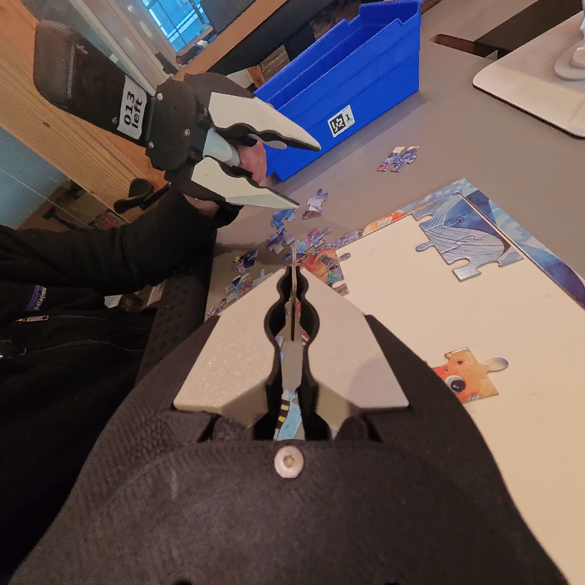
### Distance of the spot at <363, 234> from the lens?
11.5 in.

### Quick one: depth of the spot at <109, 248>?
16.1 in.

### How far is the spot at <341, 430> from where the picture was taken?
2.3 in.

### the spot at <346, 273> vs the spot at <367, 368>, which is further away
The spot at <346, 273>.

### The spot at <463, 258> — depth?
8.6 in.

